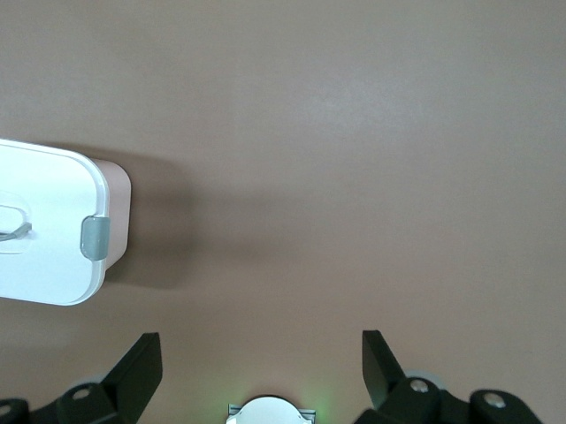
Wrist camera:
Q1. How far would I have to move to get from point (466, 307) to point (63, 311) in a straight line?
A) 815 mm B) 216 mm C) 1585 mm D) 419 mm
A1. A) 815 mm

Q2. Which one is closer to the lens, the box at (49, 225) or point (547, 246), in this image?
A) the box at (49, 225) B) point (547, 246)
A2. A) the box at (49, 225)

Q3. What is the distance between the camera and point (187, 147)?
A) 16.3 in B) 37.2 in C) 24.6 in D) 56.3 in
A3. C) 24.6 in

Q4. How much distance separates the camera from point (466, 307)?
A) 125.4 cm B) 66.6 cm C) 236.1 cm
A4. B) 66.6 cm

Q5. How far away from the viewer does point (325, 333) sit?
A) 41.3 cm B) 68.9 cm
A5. B) 68.9 cm

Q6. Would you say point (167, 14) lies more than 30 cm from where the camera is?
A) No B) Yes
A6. B) Yes

